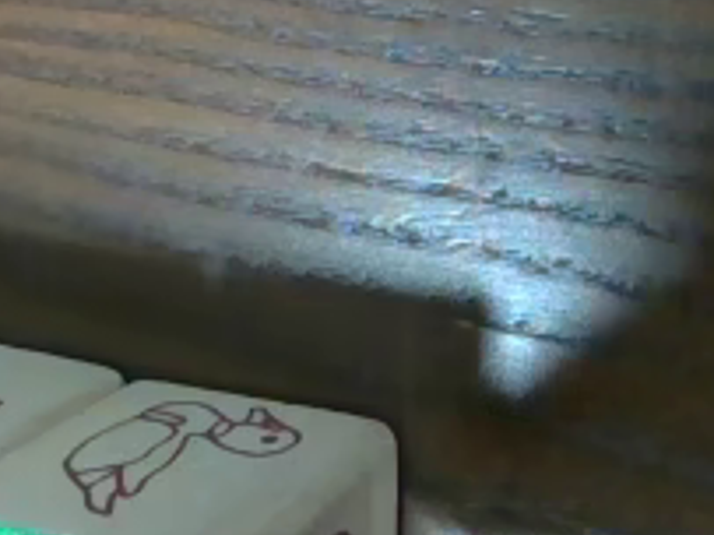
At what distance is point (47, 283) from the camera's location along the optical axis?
0.12 meters

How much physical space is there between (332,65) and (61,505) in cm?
4.4

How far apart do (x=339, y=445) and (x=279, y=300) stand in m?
0.02

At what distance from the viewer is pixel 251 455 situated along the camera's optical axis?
99 millimetres

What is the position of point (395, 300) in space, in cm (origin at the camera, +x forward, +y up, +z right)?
(10.4, -0.3, 0.4)

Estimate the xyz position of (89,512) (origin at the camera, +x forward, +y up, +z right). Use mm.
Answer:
(90, -19, -21)

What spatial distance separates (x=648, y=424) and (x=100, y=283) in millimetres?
56

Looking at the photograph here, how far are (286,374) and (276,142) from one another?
2.3cm

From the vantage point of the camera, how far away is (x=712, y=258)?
0.09 m

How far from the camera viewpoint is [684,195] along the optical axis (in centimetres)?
9.1

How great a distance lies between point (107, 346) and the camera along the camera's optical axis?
0.12 meters

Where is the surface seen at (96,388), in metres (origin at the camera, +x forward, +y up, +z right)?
(0.113, -0.012, -0.026)

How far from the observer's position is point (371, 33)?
0.10 m

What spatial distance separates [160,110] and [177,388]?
1.07 inches

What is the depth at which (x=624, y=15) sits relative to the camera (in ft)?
0.29

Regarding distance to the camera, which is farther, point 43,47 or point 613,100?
point 43,47

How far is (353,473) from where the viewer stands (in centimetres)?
9.8

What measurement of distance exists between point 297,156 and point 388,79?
1.2 centimetres

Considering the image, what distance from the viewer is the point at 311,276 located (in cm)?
10.7
